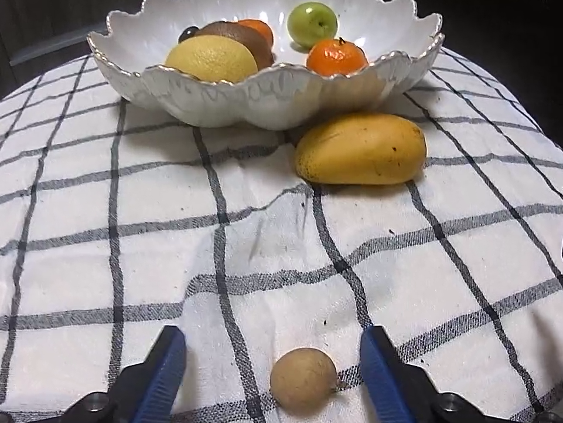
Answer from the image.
Before I do anything, I need to know how wide the small brown round fruit is. I need it in inches. roughly 0.9 inches
How far back from the lens is the white scalloped bowl (inches)? I'd estimate 7.0 inches.
